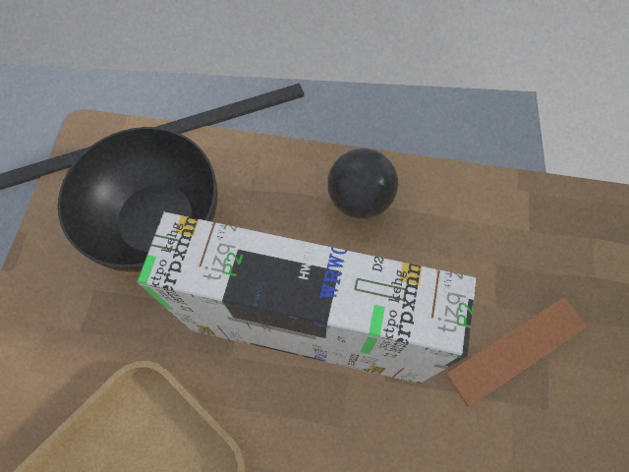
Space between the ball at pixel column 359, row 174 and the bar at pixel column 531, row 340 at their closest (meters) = 0.12
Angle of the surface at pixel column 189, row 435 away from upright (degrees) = 90
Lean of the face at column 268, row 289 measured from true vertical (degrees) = 90
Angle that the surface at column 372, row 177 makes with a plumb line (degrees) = 69
